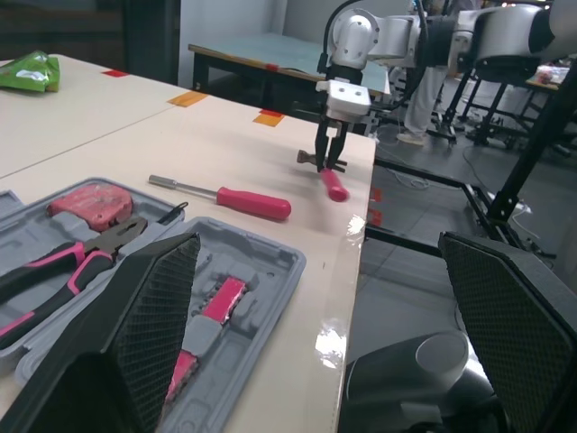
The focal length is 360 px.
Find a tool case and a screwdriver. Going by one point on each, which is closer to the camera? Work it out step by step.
Tool case: at (227, 349), depth ≈ 24.0 cm
Screwdriver: at (273, 207), depth ≈ 40.0 cm
Depths: 24.0 < 40.0
Answer: tool case
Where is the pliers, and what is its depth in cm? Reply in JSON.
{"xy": [91, 257], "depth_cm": 27.0}
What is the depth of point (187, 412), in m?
0.20
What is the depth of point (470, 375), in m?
0.34
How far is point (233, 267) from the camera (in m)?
0.30
